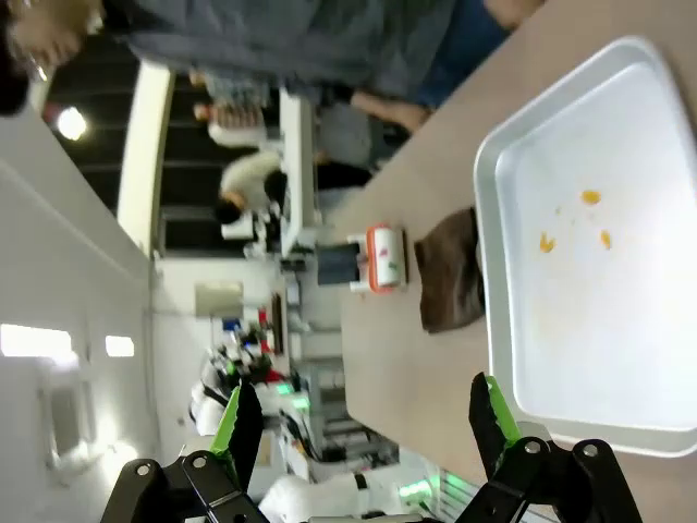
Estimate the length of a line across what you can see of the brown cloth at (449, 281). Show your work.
Actual size: about 16.9 cm
Opposite edges: (444, 219), (454, 328)
Apparent size = sqrt((454 - 444)^2 + (328 - 219)^2) = 109 px
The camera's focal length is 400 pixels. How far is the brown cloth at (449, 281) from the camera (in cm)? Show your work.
Depth = focal length * actual size / apparent size = 400 * 16.9 / 109 = 62.0 cm
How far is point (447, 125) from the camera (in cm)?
60.3
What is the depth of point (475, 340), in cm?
54.1
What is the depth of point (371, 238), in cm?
76.8
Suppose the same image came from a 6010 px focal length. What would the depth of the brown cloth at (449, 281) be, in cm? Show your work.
Depth = focal length * actual size / apparent size = 6010 * 16.9 / 109 = 931.8 cm
